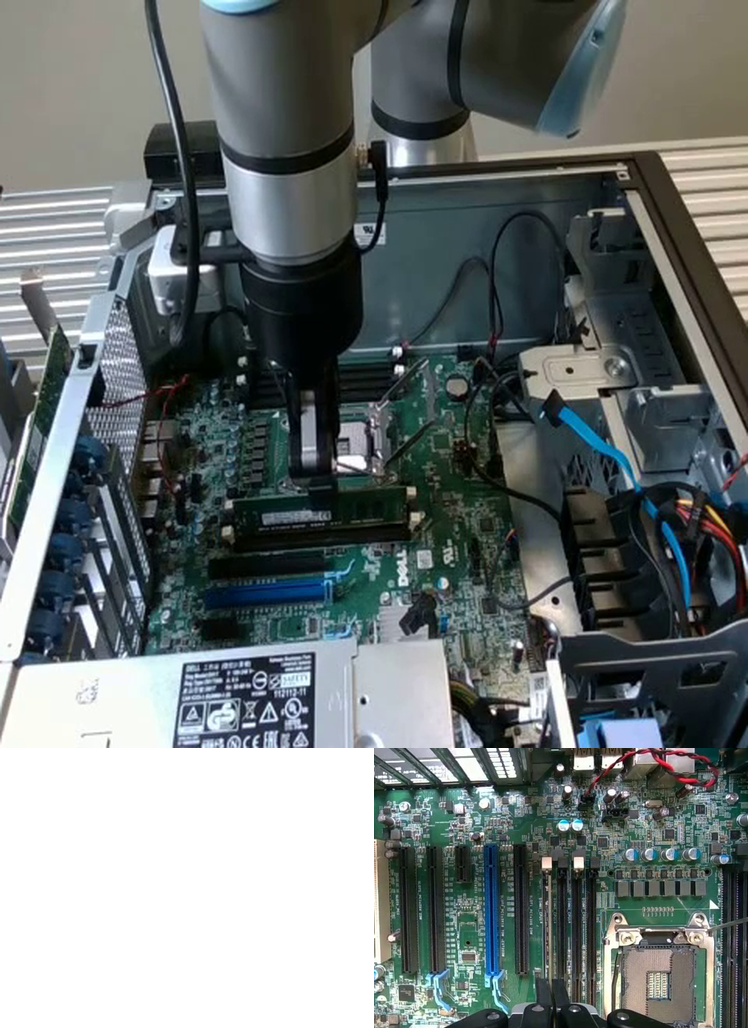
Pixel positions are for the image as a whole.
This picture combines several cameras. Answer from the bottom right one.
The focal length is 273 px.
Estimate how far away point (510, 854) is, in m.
0.19
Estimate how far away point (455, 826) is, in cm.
19.3
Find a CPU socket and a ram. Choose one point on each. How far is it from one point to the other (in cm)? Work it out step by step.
CPU socket: pixel (656, 983), depth ≈ 18.8 cm
Ram: pixel (547, 924), depth ≈ 18.6 cm
Difference across the image ≈ 8.7 cm
Depth difference = 18.8 − 18.6 = 0.2 cm
Total distance = √(difference across the image² + depth difference²) = √(8.7² + 0.2²) = 8.7 cm
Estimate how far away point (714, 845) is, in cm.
18.4
